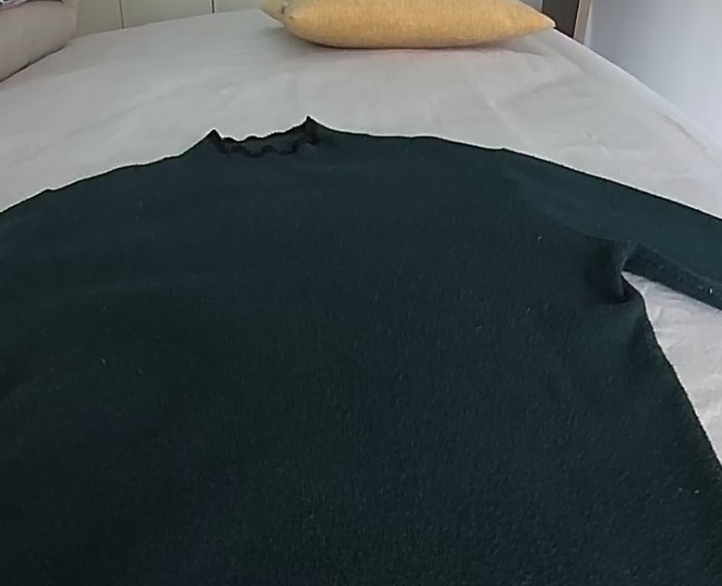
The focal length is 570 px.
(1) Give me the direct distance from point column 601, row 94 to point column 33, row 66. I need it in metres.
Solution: 1.093 m.
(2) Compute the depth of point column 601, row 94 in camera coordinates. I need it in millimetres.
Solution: 721 mm.
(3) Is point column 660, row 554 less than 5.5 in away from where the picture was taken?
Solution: No.
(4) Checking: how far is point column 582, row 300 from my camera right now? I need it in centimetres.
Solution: 31.5 cm.
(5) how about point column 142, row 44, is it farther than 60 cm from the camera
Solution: Yes.
